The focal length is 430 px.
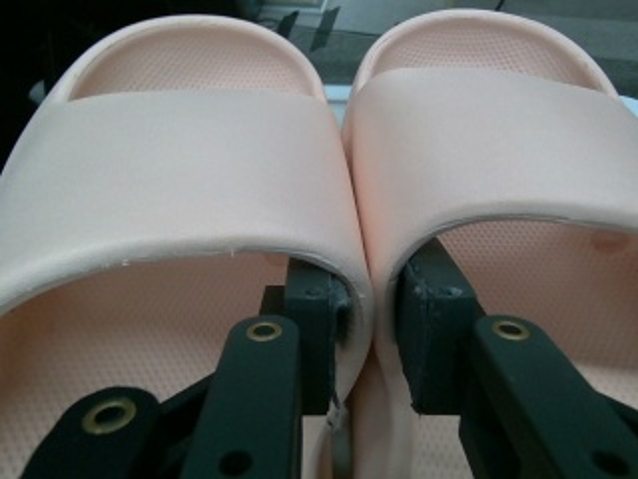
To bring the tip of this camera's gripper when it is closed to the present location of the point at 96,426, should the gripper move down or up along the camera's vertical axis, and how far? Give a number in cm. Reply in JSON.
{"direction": "down", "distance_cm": 1.7}

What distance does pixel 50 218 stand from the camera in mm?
79

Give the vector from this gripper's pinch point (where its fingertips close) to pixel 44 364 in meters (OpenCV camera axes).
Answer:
(-0.087, 0.028, 0.009)

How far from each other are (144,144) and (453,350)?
72 millimetres

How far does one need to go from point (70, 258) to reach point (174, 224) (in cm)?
1.8

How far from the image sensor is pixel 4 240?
0.079 m

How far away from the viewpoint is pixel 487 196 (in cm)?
7.9

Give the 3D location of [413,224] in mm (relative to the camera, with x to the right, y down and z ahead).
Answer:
(18, -3, 83)

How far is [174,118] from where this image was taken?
95mm

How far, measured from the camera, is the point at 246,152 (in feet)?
0.298

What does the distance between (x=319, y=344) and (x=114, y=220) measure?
4.2cm

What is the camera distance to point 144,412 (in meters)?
0.056

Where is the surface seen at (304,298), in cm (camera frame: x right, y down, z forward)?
(-0.3, 1.0, 7.5)

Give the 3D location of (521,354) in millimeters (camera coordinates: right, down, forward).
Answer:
(29, 16, 62)

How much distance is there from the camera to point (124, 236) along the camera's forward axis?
0.075 m

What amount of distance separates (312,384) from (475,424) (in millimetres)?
28

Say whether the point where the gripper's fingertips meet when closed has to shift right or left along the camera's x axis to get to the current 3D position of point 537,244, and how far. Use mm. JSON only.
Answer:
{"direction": "right", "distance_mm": 61}

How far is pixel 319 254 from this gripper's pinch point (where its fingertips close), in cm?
3.3

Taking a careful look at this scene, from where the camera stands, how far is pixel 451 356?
2.90 inches

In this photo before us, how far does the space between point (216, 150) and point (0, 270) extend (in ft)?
0.143

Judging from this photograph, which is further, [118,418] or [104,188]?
[104,188]

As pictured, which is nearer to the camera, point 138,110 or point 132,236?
point 132,236

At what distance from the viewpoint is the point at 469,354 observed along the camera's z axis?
70 millimetres

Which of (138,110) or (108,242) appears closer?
(108,242)
